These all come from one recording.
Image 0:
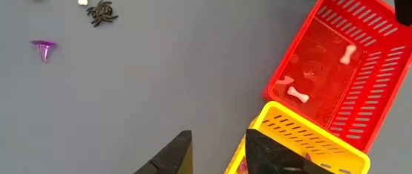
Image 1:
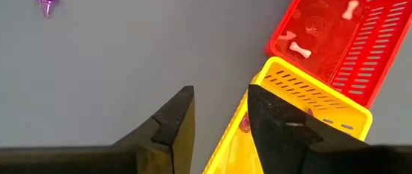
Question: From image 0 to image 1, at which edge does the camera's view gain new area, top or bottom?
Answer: Bottom.

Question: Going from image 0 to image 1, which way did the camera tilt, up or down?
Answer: Down.

